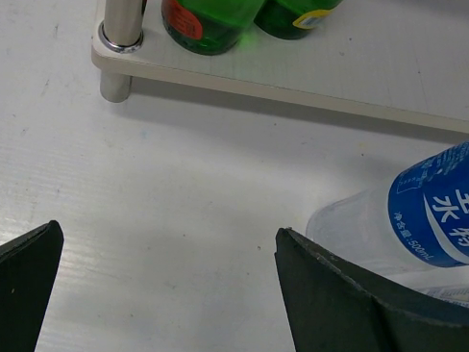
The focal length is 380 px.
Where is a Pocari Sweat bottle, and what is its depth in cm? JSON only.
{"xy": [424, 220], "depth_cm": 20.3}
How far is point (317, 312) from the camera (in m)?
0.104
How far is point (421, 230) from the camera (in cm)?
20.6
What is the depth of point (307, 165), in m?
0.334
